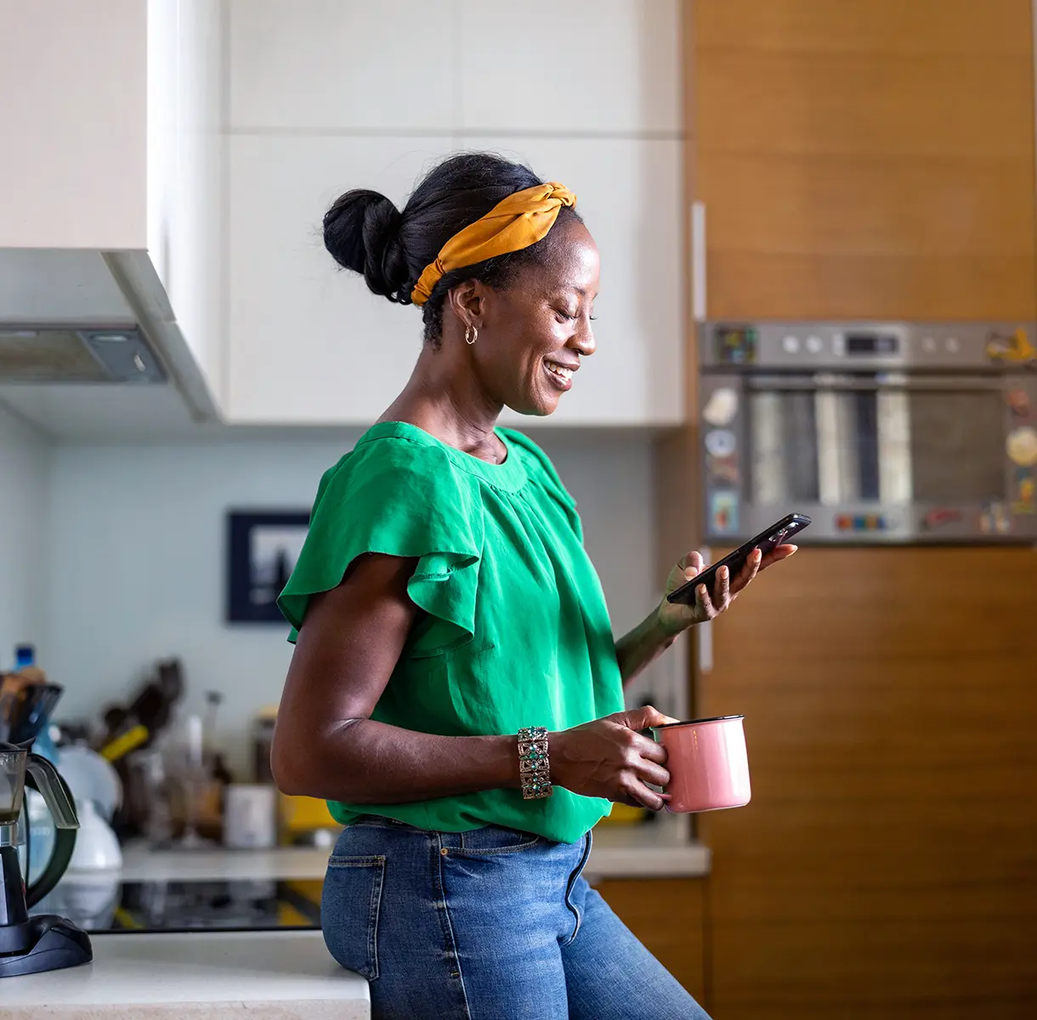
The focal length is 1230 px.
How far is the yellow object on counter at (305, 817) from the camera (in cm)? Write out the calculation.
Endpoints: (278, 825), (340, 826)
Real size: about 11.1 cm
Size in pixels = sqrt((340 - 278)^2 + (826 - 825)^2) = 62 px
Depth = focal length * real size / size in pixels = 1230 * 11.1 / 62 = 220.2 cm
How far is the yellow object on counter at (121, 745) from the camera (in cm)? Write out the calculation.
Endpoints: (103, 757), (148, 729)
Real size: about 9.6 cm
Size in pixels = sqrt((148 - 103)^2 + (757 - 729)^2) = 53 px
Depth = focal length * real size / size in pixels = 1230 * 9.6 / 53 = 222.8 cm
